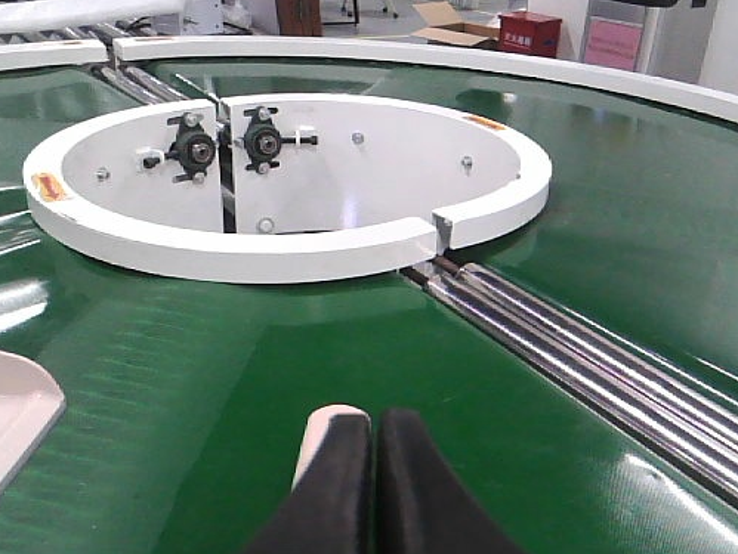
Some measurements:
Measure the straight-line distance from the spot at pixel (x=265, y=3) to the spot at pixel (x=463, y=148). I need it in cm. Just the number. 127.9
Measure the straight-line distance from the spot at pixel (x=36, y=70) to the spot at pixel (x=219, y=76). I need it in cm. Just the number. 34.5
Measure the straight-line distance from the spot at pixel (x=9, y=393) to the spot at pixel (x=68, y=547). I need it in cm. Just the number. 15.2
